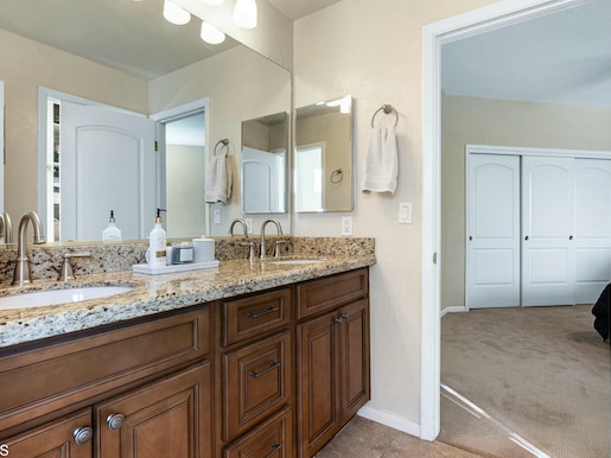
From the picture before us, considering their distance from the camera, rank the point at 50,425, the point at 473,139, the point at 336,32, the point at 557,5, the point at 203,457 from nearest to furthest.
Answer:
the point at 50,425 < the point at 203,457 < the point at 557,5 < the point at 336,32 < the point at 473,139

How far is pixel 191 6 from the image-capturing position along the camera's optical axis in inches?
67.0

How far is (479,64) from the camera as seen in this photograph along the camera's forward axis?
3434 mm

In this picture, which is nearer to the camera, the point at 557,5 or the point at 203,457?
the point at 203,457

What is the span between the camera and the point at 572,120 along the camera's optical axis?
182 inches

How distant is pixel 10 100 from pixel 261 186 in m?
1.29

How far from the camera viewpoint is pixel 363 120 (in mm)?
2031

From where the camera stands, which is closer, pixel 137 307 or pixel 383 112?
pixel 137 307

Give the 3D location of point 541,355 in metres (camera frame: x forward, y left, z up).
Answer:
(2.95, -1.95, -1.04)

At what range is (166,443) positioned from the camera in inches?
37.6

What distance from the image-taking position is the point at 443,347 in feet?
10.4

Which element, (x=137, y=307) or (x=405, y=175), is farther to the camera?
(x=405, y=175)

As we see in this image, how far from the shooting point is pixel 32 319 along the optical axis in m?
0.70

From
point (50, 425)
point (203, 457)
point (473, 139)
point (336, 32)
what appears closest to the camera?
point (50, 425)

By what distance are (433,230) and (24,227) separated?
1.71 m

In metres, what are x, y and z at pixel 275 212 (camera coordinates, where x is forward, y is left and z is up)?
(2.30, 0.19, 0.11)

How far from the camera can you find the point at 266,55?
2.13 meters

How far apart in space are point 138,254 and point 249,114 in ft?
3.58

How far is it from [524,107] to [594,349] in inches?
118

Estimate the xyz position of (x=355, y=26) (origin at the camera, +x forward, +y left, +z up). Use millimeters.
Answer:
(2047, -294, 1197)

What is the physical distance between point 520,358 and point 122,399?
9.91 feet

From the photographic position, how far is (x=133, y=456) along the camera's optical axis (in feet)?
2.90

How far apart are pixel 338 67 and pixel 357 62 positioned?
13 centimetres
